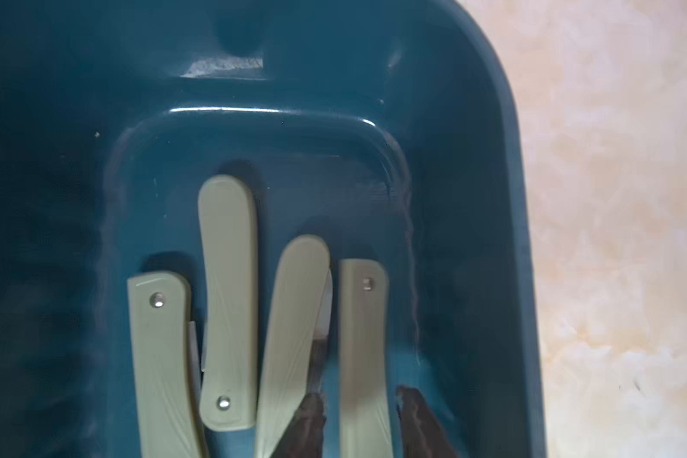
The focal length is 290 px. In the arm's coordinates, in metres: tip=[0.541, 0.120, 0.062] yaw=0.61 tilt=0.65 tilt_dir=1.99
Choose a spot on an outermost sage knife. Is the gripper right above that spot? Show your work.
Outermost sage knife: at (363, 317)
Spot straight below the gripper: (347, 390)
Offset right in the image ≈ 0.006 m
Offset up in the image ≈ 0.028 m
Image right, in the arm's axes = (cos(yaw), sin(yaw)) = (cos(0.61), sin(0.61)) = (0.820, 0.573)
Image up, in the arm's axes = (-sin(yaw), cos(yaw)) = (-0.573, 0.820)
Move = offset right × image right + offset up × image up = 0.006 × (0.820, 0.573) + 0.028 × (-0.573, 0.820) = (-0.011, 0.026) m
Goal = tip + move = (0.541, 0.120) + (-0.011, 0.026) = (0.530, 0.146) m
Length of the move = √((-0.011)² + 0.026²) = 0.028 m
Lined up (within 0.02 m)? 0.028 ≥ 0.02, so no
